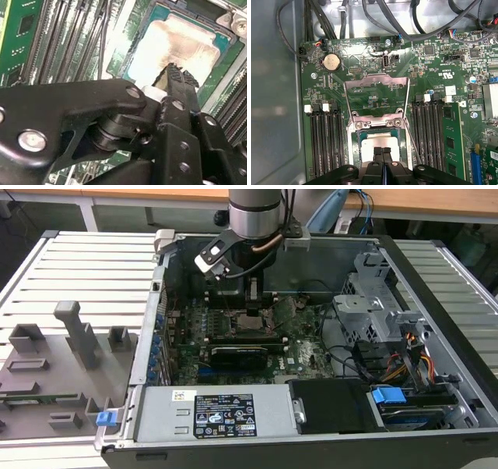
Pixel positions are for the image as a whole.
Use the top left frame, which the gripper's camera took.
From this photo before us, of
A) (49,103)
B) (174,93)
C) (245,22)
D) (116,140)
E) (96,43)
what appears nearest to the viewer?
(49,103)

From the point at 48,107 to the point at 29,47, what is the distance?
4.00 inches

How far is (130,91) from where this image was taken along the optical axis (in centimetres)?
11.2

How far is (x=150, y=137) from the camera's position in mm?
108

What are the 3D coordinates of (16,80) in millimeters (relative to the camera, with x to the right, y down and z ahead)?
(-62, -7, 184)

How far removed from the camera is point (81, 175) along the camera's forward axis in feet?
0.761

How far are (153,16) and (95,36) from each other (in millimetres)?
35

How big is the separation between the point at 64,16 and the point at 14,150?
11.6 cm

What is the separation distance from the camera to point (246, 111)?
0.608 ft

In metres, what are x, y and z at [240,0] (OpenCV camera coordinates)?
(0.061, -0.048, 0.152)

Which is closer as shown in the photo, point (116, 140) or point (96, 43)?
point (116, 140)

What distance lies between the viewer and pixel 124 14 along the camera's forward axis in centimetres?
16.4

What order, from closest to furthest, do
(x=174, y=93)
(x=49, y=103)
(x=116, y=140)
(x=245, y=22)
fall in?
(x=49, y=103) → (x=116, y=140) → (x=174, y=93) → (x=245, y=22)

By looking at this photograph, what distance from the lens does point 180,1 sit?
15.5 cm

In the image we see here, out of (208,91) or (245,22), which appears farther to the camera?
(208,91)

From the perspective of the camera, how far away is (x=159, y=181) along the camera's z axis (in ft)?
0.237

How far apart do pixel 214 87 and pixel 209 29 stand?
3.9cm

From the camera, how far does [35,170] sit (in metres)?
0.066

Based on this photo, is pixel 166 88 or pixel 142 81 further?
pixel 142 81

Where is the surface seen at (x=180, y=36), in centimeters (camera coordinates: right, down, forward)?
(3.1, -3.0, 15.9)

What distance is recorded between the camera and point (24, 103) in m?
0.081

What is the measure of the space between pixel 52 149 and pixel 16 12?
94mm
